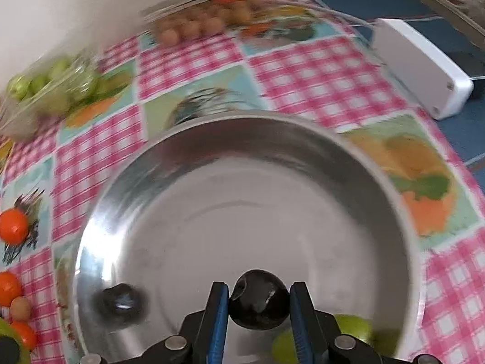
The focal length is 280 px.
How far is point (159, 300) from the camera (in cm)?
18.6
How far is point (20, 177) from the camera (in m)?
0.27
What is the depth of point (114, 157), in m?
0.24
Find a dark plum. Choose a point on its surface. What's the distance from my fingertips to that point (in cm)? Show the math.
Where the fingertips would meet: pixel (258, 295), depth ≈ 12.9 cm
Dark plum: pixel (259, 299), depth ≈ 11.2 cm
Ahead = object depth - fingertip depth = 11.2 - 12.9 = -1.7 cm
Right of the fingertips ≈ 0.0 cm
Down from the fingertips ≈ -0.3 cm
Straight-line distance = √(ahead² + right² + down²) = √((-1.7)² + 0.0² + (-0.3)²) = 1.7 cm
